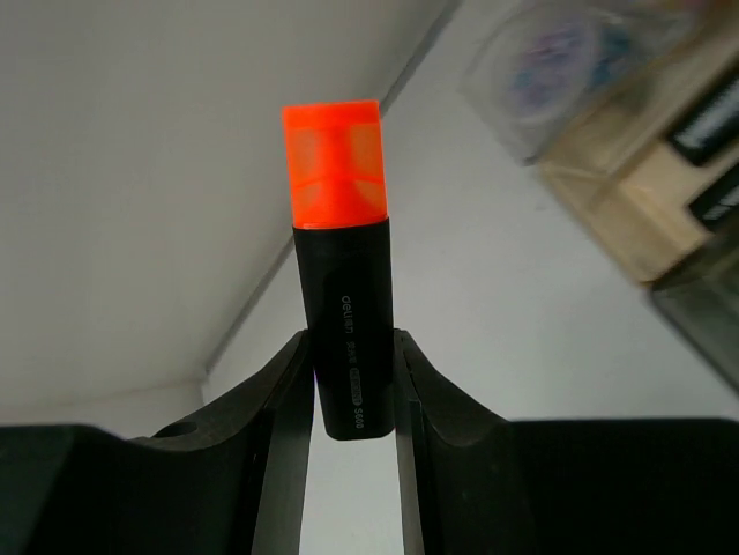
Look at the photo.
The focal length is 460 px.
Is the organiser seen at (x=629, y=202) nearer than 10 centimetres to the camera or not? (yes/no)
no
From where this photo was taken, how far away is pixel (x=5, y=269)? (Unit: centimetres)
about 46.0 centimetres
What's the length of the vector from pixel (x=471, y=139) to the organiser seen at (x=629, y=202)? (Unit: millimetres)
about 130 millimetres
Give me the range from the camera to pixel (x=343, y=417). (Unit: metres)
about 0.136 metres
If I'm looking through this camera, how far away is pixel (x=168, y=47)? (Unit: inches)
about 12.4 inches
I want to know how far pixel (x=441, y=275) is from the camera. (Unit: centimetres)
about 37.5 centimetres
